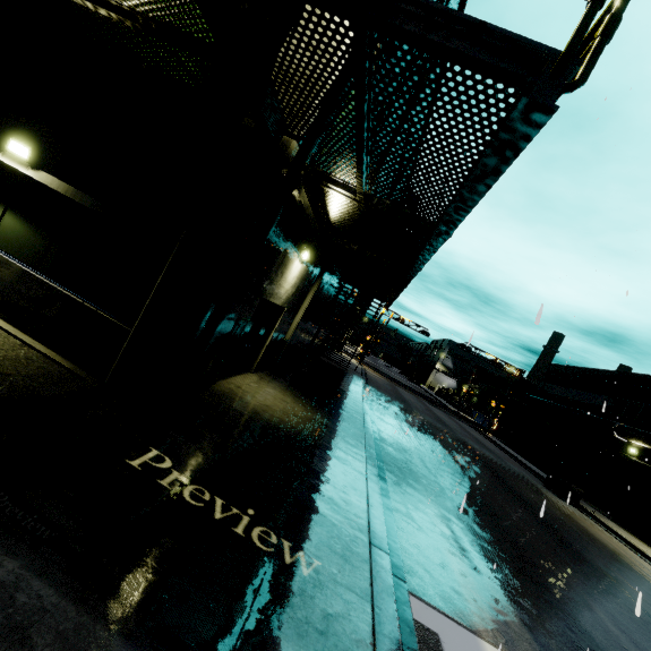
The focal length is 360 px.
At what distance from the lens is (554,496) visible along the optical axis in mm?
23310

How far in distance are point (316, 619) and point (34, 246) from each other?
737 cm

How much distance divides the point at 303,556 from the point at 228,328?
466 centimetres

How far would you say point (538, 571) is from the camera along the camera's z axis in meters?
8.89

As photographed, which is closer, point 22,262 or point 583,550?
point 22,262

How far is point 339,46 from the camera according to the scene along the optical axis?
138 inches

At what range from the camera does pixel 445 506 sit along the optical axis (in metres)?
9.93

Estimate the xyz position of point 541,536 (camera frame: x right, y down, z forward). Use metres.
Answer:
(7.16, 7.00, 12.26)

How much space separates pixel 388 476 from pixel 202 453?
242 inches

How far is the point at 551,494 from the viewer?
23.8m

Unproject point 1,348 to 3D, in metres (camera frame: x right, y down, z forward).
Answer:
(-5.08, 0.36, 5.54)

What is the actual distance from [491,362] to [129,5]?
4687 centimetres

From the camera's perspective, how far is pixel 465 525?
30.5 ft

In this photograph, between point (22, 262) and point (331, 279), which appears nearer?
point (22, 262)

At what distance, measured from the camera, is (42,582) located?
2.54 metres

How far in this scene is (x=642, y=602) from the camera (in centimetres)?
1092

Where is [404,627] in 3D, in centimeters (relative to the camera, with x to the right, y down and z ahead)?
(95, 364, 441)

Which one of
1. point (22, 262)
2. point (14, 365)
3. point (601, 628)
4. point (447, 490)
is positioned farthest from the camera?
point (447, 490)

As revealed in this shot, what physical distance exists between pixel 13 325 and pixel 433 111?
24.5 ft

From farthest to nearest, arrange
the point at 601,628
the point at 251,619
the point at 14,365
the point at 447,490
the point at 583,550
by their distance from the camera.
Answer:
the point at 583,550 → the point at 447,490 → the point at 601,628 → the point at 14,365 → the point at 251,619

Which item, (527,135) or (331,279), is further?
(331,279)

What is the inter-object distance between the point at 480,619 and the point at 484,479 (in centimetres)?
1224

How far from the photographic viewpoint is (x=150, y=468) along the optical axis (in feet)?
14.4
